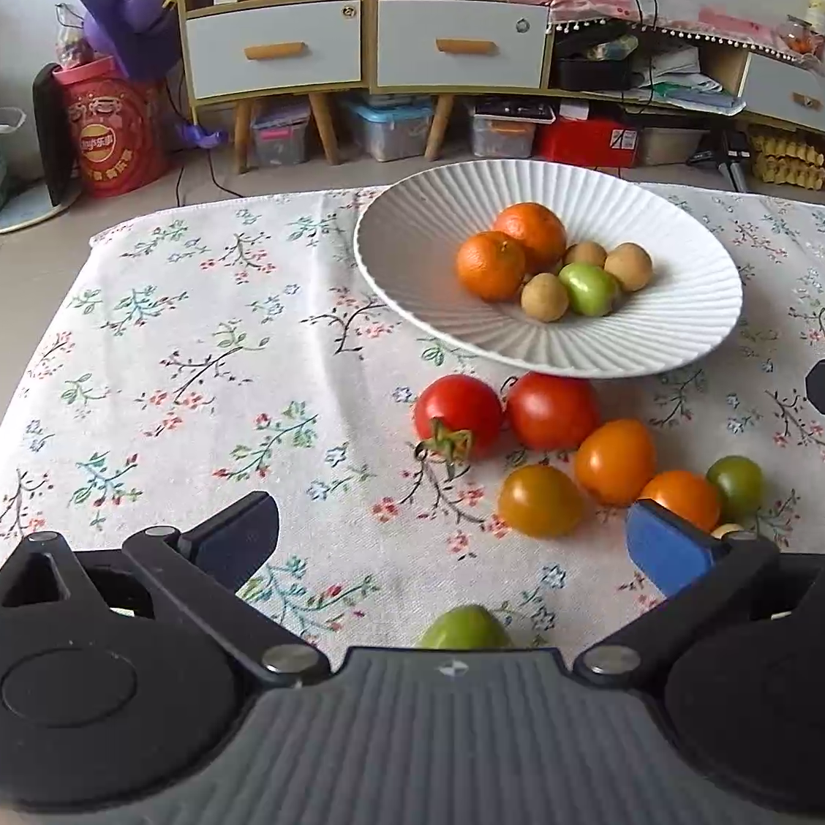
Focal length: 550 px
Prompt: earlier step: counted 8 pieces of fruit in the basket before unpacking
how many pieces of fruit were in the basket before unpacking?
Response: 8 pieces

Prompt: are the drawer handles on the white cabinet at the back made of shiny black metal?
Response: no, the handles are a light brown, wood-like color.

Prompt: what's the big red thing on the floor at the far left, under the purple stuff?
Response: it's a red tub with printed designs and a yellow logo on it.

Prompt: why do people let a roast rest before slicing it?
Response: resting helps the meat hold on to its juices so less runs out when you cut it.

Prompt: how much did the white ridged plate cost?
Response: i can't tell what the plate cost from a photo.

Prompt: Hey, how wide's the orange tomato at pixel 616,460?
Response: 3.5 cm

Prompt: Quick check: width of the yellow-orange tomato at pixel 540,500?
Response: 3.2 cm

